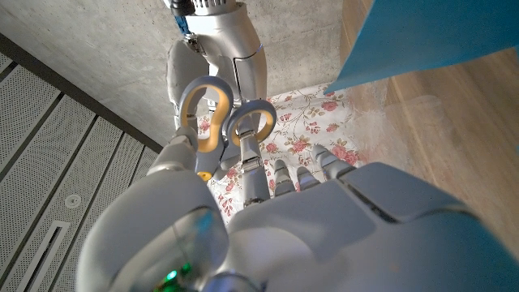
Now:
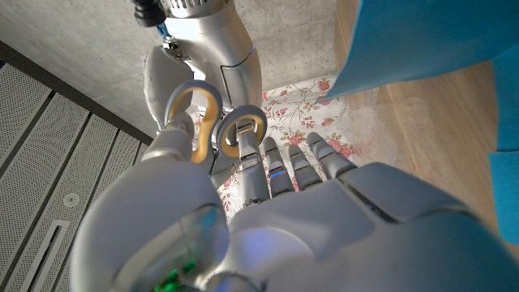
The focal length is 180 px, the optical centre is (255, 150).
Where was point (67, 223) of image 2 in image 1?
[67, 224]
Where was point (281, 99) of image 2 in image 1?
[286, 104]
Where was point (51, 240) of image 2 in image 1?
[51, 240]
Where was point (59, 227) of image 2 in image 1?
[59, 228]
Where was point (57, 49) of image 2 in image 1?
[67, 52]
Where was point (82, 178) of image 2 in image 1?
[84, 180]
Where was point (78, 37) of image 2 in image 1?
[88, 41]
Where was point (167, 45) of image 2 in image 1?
moved
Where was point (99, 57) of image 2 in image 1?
[107, 60]
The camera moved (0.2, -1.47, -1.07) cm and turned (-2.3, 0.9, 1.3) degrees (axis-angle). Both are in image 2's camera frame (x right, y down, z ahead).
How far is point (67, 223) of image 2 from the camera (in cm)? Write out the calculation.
Match in image 1: (67, 224)
Lens distortion: small, but non-square pixels can throw off triangulation
Estimated depth ≈ 106.2 cm
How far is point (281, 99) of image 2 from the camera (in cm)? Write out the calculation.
Match in image 1: (286, 104)
Lens distortion: small
Without the rotation = (286, 104) rotated by (2.3, -0.9, -1.3) degrees = (282, 96)
Shift in y = 96 − 99 = -3 px, too small to triangulate
Estimated depth ≈ 90.6 cm
